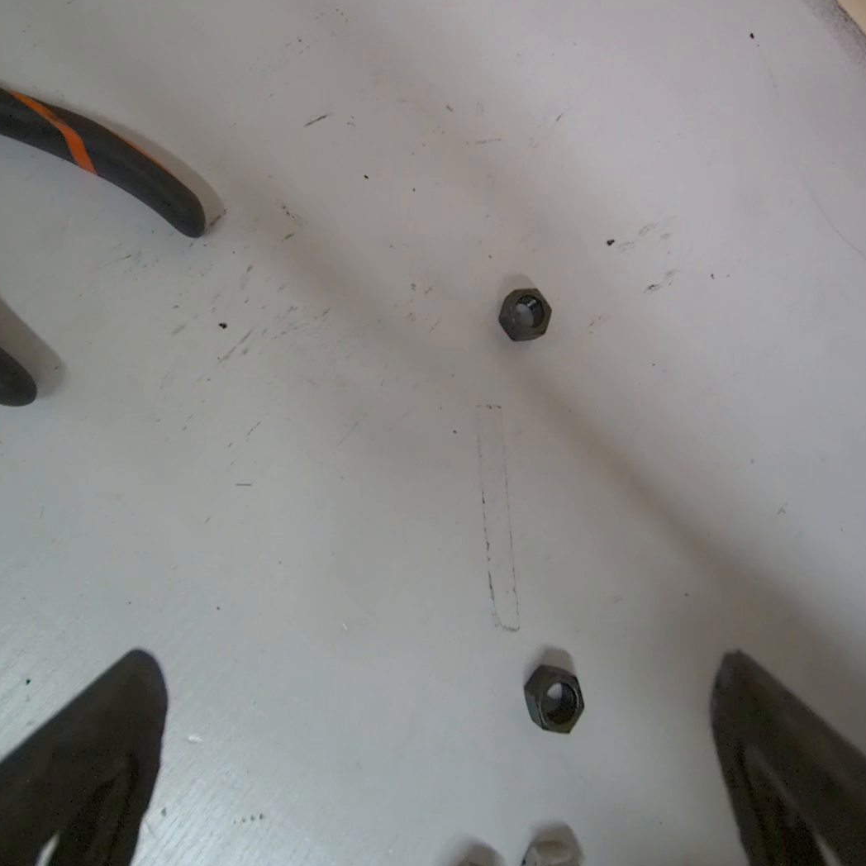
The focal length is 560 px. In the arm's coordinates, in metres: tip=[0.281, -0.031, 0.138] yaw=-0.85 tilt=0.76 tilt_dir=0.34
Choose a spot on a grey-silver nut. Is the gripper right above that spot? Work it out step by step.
Grey-silver nut: at (527, 312)
Where the gripper would land: (320, 589)
Error right in the image ≈ 0.087 m
Error up in the image ≈ 0.110 m
Image right, in the arm's axes = (cos(yaw), sin(yaw)) = (cos(-0.85), sin(-0.85)) = (0.660, -0.751)
Image up, in the arm's axes = (-sin(yaw), cos(yaw)) = (0.751, 0.660)
Move = error right * image right + error up * image up = 0.087 * (0.660, -0.751) + 0.110 * (0.751, 0.660) = (0.140, 0.007) m
New position = tip + move = (0.281, -0.031) + (0.140, 0.007) = (0.421, -0.024) m
Length of the move = sqrt(0.140^2 + 0.007^2) = 0.140 m
Lined up (within 0.02 m)? 0.140 >= 0.02, so no
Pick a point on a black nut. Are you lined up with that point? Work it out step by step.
Black nut: at (554, 697)
Where the gripper would land: (320, 589)
Error right in the image ≈ 0.096 m
Error up in the image ≈ -0.043 m
Image right, in the arm's axes = (cos(yaw), sin(yaw)) = (cos(-0.85), sin(-0.85)) = (0.660, -0.751)
Image up, in the arm's axes = (-sin(yaw), cos(yaw)) = (0.751, 0.660)
Move = error right * image right + error up * image up = 0.096 * (0.660, -0.751) + (-0.043) * (0.751, 0.660) = (0.031, -0.100) m
New position = tip + move = (0.281, -0.031) + (0.031, -0.100) = (0.312, -0.131) m
Length of the move = sqrt(0.031^2 + (-0.100)^2) = 0.105 m
Lined up (within 0.02 m)? 0.105 >= 0.02, so no
